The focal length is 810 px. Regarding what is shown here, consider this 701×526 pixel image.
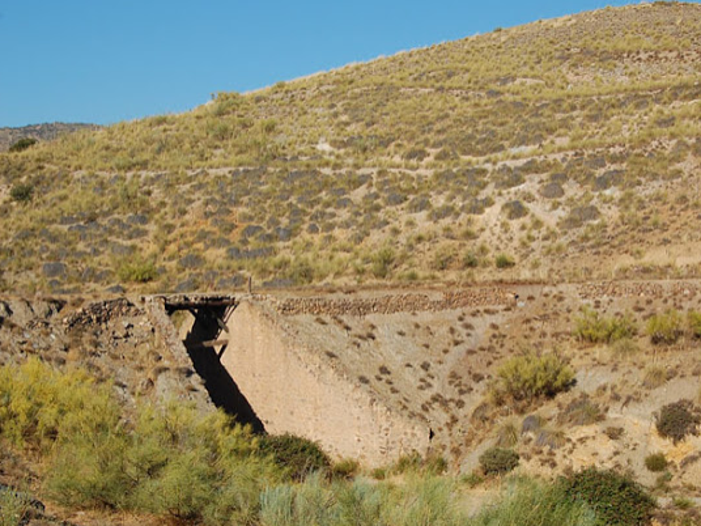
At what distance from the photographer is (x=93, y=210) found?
4604 centimetres

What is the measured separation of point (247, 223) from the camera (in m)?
44.0

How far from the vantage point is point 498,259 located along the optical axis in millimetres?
35897

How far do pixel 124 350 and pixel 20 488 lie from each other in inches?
434

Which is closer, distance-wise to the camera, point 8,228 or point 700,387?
point 700,387

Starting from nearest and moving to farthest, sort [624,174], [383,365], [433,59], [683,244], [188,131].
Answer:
[383,365], [683,244], [624,174], [188,131], [433,59]

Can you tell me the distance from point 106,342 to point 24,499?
12.4 m

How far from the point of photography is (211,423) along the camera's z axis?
51.5 ft

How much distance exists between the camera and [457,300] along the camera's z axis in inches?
1117

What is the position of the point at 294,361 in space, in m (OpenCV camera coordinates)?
(-1.61, 2.86, 23.28)

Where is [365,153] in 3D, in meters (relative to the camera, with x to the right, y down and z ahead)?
(0.98, -7.16, 52.81)

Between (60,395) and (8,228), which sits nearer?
(60,395)

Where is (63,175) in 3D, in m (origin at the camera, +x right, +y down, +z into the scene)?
(-18.41, -5.58, 51.25)

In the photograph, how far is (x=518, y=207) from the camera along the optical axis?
4009 cm

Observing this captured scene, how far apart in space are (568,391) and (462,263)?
1430cm

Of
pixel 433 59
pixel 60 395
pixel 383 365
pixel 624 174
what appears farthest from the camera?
pixel 433 59

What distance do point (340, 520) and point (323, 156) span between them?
147ft

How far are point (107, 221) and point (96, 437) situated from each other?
112 feet

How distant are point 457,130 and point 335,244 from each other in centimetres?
1736

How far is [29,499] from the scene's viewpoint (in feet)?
33.0

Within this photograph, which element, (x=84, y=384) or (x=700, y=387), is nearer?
(x=84, y=384)

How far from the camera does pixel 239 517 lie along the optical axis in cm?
1043

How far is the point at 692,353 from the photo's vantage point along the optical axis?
22.8m
